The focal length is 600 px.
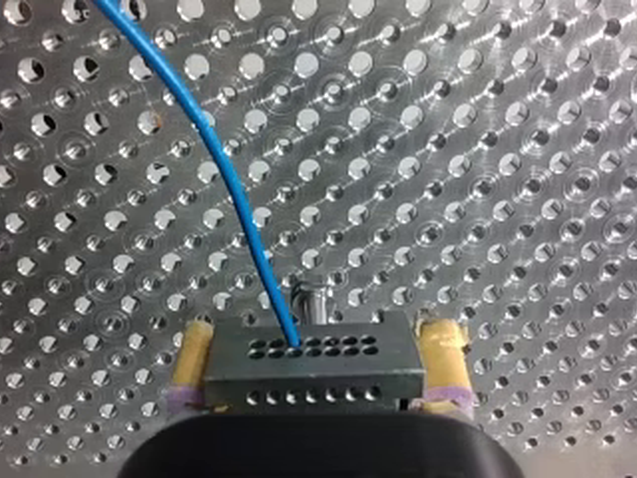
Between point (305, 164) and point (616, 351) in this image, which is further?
point (616, 351)

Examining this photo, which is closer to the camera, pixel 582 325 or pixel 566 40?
pixel 566 40

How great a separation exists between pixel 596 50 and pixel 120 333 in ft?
0.740

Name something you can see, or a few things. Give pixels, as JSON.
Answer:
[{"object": "connector", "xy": [309, 377]}, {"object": "blue cable", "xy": [233, 188]}]

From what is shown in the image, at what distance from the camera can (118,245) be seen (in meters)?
0.250

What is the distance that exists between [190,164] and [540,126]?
0.137m

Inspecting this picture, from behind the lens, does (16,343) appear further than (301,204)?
Yes

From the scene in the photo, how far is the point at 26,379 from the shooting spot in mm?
279

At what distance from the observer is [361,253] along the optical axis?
0.257 m

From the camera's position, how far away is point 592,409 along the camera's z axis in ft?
0.974

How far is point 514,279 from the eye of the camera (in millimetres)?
263

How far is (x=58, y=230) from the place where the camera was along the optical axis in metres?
0.247

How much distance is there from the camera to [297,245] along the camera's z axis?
25.3 cm

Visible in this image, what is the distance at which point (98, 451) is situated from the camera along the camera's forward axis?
299mm

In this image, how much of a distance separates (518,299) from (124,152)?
0.179 meters

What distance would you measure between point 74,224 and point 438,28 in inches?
6.37

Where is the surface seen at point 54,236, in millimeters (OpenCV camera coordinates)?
(-109, -1, 247)

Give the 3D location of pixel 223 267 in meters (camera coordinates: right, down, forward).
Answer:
(-0.041, 0.012, 0.257)
